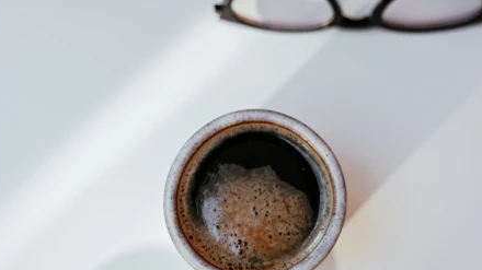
The picture puts the eyeglasses at a depth of 47.0 centimeters.
Seen from the camera, the cup rim lies at a depth of 39.5 centimeters.
Measured from the camera, the ceramic cup is 41.5 centimeters away.
Between the ceramic cup near (195, 175) and the cup rim near (302, 262), the distance is 6.3 centimeters.
